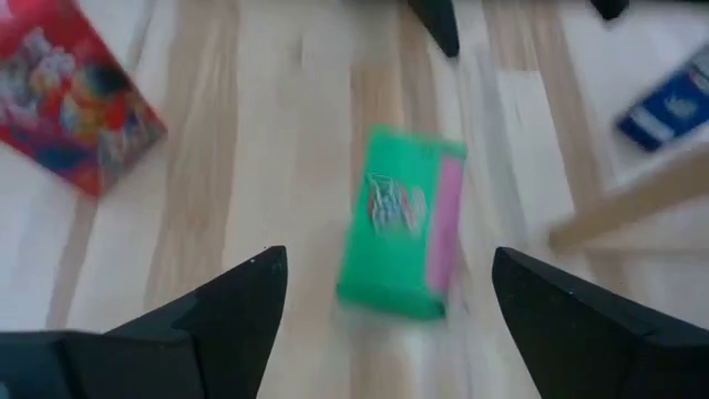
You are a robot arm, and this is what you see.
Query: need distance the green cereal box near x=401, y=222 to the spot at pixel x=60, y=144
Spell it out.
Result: twenty-one centimetres
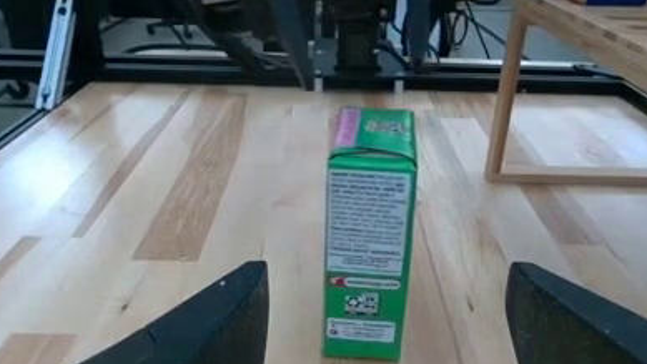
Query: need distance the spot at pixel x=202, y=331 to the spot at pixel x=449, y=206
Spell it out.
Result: forty-one centimetres
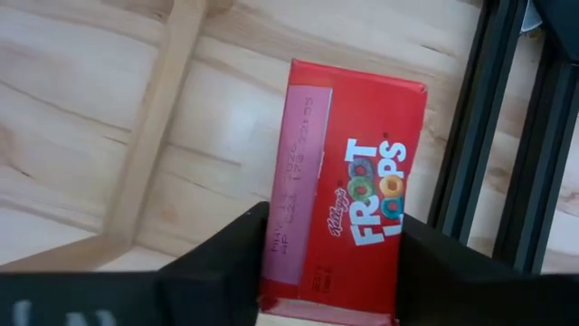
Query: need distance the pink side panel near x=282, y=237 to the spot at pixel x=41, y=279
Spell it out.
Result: five centimetres
